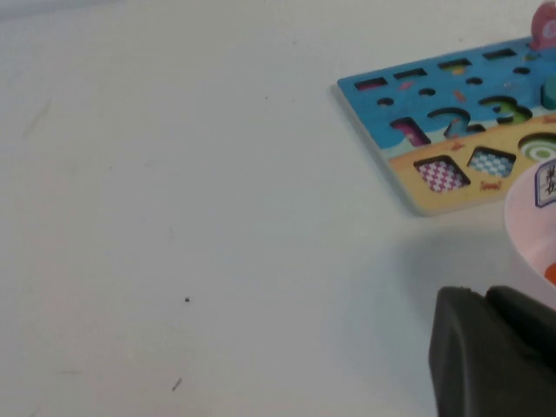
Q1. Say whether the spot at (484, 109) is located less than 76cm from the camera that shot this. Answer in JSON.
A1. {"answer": true}

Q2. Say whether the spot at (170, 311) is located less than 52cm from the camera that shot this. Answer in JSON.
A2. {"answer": true}

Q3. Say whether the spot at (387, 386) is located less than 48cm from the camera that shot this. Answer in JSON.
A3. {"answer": true}

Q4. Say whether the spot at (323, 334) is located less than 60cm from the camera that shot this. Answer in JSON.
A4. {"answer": true}

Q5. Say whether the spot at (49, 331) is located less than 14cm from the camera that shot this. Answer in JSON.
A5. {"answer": false}

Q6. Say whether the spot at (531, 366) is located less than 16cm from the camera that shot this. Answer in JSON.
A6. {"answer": true}

